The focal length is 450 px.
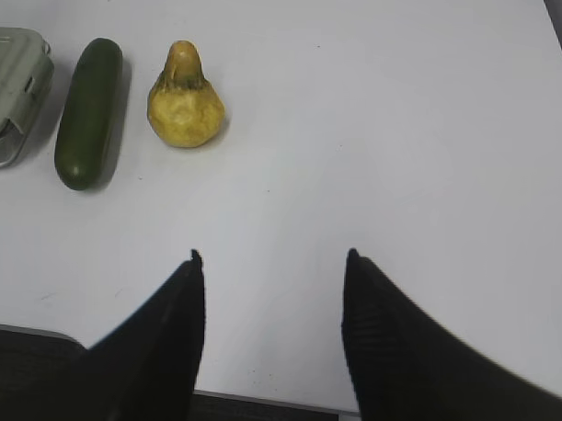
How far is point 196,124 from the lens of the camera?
1.289 feet

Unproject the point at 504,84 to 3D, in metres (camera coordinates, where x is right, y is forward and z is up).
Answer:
(0.246, 0.497, 0.139)

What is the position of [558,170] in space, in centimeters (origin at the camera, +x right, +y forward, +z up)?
(26.6, 43.5, 3.8)

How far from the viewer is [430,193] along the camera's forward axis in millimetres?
415

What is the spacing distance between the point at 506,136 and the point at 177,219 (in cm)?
33.4

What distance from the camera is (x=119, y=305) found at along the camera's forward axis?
348 mm

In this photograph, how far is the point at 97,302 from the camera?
0.349m

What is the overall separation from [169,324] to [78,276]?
306 mm

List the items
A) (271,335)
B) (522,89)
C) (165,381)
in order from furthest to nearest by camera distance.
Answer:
(522,89) > (271,335) > (165,381)

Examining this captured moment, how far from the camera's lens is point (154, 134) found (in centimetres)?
44.0

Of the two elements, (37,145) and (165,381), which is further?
(37,145)

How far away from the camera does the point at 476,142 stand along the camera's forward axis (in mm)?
450

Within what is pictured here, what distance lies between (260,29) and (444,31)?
0.223 metres

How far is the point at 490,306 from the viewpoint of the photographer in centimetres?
36.0

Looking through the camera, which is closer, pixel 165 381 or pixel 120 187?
pixel 165 381

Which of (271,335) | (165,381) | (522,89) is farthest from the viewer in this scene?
(522,89)

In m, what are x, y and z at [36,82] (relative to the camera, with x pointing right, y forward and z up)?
(-0.218, 0.402, 0.115)

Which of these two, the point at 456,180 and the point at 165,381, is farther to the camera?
the point at 456,180

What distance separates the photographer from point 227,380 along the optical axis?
323 mm

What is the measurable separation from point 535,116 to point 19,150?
50.8cm

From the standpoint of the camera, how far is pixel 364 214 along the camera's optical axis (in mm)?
401

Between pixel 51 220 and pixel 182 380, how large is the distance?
1.104ft
